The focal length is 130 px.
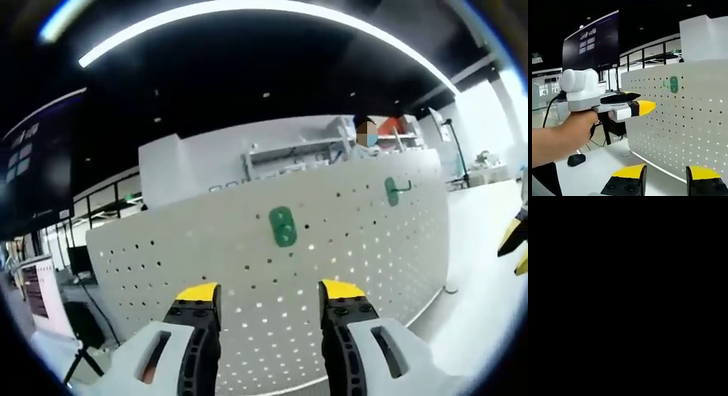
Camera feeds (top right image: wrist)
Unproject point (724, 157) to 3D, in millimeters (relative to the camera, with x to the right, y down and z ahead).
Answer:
(212, 140, 217)

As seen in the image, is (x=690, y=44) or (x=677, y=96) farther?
(x=690, y=44)

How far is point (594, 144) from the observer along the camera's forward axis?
232.6cm

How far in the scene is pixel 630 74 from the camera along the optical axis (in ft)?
1.651

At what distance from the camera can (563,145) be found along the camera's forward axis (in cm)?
20.1

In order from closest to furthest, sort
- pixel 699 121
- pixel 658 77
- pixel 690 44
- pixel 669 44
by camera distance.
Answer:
1. pixel 699 121
2. pixel 658 77
3. pixel 690 44
4. pixel 669 44

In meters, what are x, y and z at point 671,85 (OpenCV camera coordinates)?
(0.112, -0.035, 0.333)

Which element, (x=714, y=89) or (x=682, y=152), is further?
(x=682, y=152)

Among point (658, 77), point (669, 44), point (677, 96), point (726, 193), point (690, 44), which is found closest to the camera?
point (726, 193)

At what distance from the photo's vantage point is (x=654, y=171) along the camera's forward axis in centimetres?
42.5

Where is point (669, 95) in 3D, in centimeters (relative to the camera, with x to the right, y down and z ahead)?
(10.9, -0.7, 34.5)

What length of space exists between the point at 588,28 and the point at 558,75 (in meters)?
5.684

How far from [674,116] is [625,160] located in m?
0.328

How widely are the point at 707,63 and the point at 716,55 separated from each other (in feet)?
8.579

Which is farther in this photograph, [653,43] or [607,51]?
[653,43]

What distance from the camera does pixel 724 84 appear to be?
0.212 meters

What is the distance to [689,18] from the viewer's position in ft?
8.036

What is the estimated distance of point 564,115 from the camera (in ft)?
12.458

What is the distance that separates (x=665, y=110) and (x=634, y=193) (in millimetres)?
317

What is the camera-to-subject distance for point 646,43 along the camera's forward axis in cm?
447.4

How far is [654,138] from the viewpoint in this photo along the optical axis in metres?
0.425

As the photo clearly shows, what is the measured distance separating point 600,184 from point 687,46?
300.2 centimetres

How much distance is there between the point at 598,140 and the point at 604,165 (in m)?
2.181
